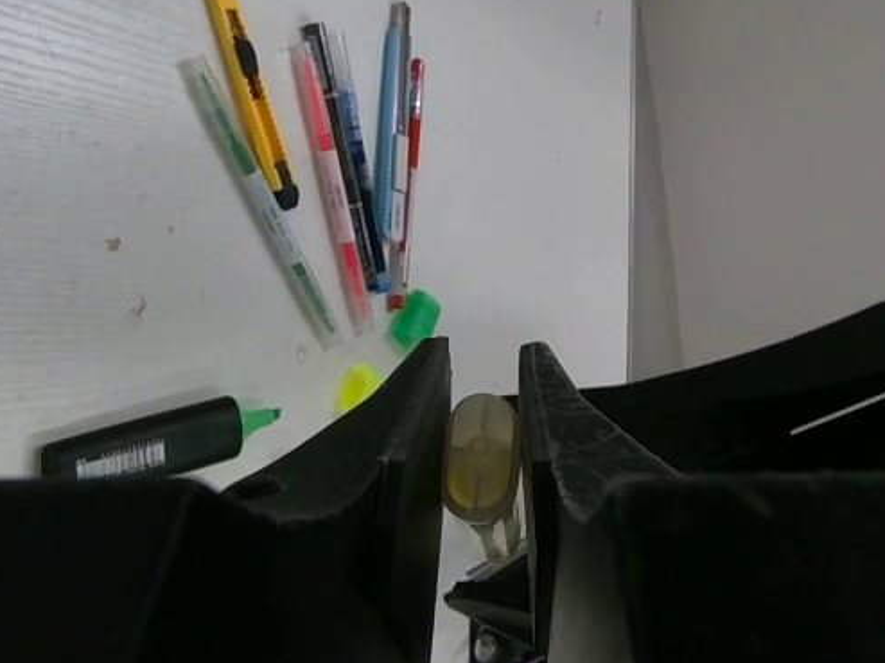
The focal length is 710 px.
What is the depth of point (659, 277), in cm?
83.4
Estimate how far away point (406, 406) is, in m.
0.103
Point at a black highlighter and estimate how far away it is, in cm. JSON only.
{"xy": [157, 442], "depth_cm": 26.8}
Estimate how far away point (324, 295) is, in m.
0.358
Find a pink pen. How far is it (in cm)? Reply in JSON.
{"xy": [331, 185], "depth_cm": 35.9}
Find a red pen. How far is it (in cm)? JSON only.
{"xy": [408, 176], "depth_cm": 41.3}
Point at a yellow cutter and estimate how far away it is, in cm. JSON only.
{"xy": [250, 92], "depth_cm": 31.4}
